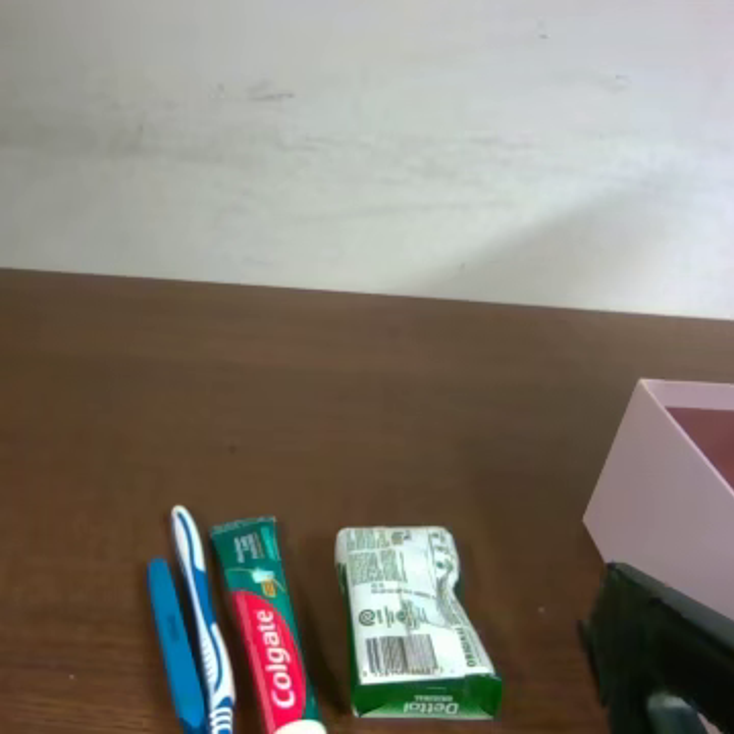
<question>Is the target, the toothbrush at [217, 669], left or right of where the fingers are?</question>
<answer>left</answer>
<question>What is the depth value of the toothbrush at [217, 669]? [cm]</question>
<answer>~26.1 centimetres</answer>
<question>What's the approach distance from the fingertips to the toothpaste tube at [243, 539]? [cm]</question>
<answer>~18.7 centimetres</answer>
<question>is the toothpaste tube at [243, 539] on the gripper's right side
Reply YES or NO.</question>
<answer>NO</answer>
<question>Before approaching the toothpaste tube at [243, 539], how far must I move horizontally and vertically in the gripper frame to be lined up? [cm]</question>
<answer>left by 1.6 centimetres; down by 14.8 centimetres</answer>
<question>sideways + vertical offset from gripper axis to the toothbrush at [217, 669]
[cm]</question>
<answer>left by 2.3 centimetres; down by 15.0 centimetres</answer>
